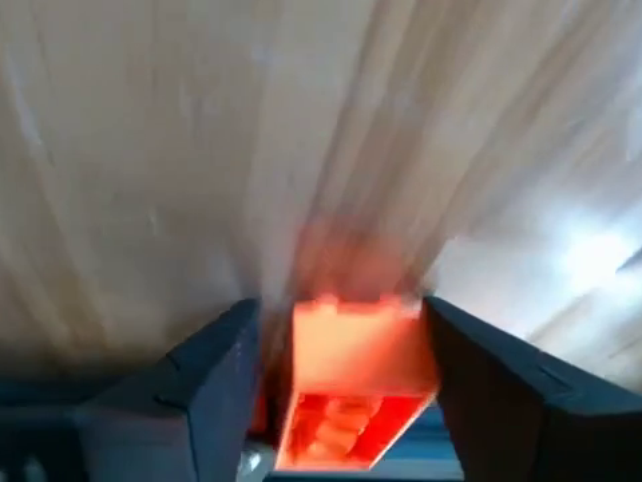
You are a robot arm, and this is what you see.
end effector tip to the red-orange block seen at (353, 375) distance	20 millimetres
